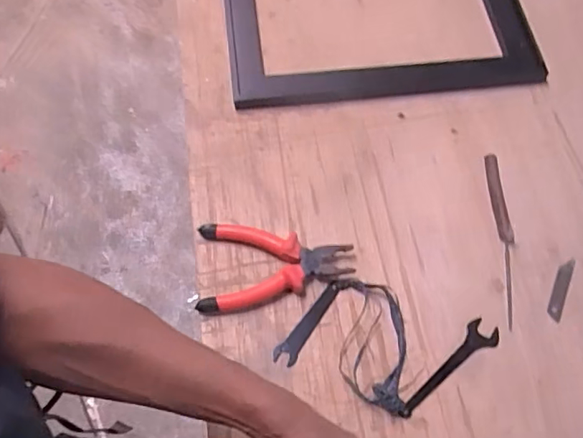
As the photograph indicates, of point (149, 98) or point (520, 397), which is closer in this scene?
point (520, 397)

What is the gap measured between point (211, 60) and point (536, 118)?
18.57 inches

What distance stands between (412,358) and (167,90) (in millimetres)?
1366

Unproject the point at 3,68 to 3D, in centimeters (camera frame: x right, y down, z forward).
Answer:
(-94.3, -49.4, 174.8)

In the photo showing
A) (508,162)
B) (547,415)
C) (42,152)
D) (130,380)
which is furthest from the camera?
(42,152)

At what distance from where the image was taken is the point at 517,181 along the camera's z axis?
66.8 cm

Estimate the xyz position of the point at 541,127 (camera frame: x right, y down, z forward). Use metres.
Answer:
(0.343, -0.126, 0.700)

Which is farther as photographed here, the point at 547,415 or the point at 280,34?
the point at 280,34

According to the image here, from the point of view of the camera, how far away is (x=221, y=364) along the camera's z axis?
406 mm

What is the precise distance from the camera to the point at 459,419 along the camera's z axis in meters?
0.557

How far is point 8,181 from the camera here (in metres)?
1.568

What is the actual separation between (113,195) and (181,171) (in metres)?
0.210

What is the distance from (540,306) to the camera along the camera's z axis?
23.95 inches

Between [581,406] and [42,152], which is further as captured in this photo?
[42,152]

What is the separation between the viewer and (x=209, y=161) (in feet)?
2.251

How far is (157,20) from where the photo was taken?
1.763 meters

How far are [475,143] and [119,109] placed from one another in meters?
1.281

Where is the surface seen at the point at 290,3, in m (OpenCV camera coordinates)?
(-0.002, -0.336, 0.810)

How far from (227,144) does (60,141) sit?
1135 mm

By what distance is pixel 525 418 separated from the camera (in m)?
0.559

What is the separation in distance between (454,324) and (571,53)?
458 millimetres

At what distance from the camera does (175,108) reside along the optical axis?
65.50 inches

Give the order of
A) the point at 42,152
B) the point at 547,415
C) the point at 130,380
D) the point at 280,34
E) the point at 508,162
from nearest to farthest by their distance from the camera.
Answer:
the point at 130,380 → the point at 547,415 → the point at 508,162 → the point at 280,34 → the point at 42,152
